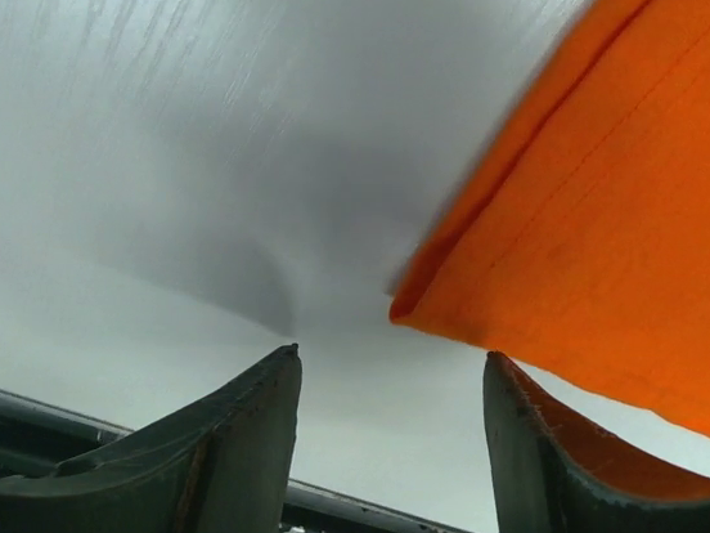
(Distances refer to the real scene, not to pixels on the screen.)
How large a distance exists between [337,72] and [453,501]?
6.99 inches

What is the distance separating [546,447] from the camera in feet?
0.26

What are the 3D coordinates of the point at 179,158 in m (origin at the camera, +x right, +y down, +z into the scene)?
(-0.037, -0.023, 0.124)

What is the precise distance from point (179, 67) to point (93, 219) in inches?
1.78

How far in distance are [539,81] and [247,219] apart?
0.238 ft

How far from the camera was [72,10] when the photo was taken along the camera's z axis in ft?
0.35

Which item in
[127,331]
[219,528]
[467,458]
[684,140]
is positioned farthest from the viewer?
[467,458]

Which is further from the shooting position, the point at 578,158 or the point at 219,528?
the point at 578,158

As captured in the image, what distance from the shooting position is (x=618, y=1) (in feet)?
0.32

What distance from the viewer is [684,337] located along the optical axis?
15.2cm

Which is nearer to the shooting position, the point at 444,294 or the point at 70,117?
the point at 70,117

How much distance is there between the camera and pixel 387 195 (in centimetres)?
12.8

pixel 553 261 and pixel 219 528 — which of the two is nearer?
pixel 219 528

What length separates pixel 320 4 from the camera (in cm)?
10.3

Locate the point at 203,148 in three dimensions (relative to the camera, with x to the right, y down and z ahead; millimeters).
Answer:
(-32, -25, 123)

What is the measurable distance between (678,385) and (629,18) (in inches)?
4.75

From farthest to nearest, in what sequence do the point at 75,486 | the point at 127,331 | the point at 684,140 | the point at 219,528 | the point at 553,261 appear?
the point at 127,331
the point at 553,261
the point at 684,140
the point at 219,528
the point at 75,486

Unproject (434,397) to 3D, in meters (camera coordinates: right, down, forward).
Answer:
(0.026, 0.042, 0.176)

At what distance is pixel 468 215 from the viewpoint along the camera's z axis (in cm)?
13.0

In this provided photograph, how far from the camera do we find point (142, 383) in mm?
173

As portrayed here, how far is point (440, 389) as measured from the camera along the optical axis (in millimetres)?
173

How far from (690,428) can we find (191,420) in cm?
17.2

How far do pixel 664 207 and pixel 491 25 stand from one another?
0.06 meters
